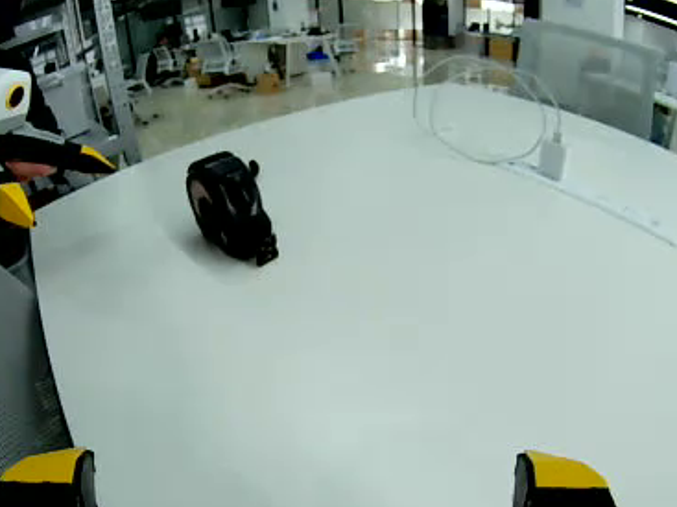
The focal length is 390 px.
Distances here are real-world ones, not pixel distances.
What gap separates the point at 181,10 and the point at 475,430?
6223 mm

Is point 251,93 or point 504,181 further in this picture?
point 251,93

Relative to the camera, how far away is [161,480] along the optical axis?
0.556 feet

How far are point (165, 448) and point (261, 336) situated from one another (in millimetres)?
103

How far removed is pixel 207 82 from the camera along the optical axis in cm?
445.5

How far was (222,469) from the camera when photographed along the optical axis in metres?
0.179

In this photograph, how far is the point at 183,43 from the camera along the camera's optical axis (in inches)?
185.60

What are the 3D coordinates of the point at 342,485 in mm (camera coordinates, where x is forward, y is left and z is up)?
(173, -4, -117)

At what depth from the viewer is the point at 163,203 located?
0.444 meters

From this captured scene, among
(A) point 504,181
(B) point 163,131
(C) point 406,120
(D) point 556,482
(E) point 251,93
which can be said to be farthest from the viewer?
(E) point 251,93

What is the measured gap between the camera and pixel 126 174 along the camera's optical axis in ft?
1.813

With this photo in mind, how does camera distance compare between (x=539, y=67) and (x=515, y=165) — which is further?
(x=539, y=67)

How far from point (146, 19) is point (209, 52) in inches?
50.42

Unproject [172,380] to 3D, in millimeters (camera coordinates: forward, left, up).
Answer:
(229, 107, -83)

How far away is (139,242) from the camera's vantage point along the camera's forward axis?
1.226 feet

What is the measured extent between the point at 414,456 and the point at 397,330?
9.5 centimetres

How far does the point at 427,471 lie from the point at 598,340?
0.170 meters

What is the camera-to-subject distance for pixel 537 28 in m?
0.974

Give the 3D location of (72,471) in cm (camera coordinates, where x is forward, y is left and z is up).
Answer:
(8.0, 7.5, -6.3)

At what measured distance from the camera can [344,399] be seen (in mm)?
219

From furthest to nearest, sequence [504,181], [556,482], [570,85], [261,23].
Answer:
[261,23] > [570,85] > [504,181] > [556,482]

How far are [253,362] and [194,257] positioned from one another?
0.477ft
